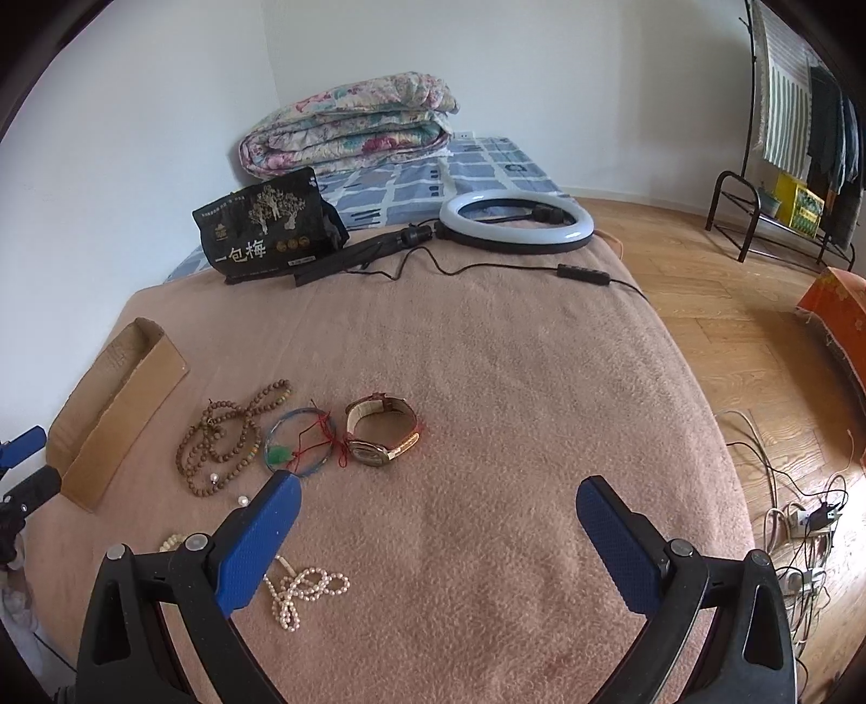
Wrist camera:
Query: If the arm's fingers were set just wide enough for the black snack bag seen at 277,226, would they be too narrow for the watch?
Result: no
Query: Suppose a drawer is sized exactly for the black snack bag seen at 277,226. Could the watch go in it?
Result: yes
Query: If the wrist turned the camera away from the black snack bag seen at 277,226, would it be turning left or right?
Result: right
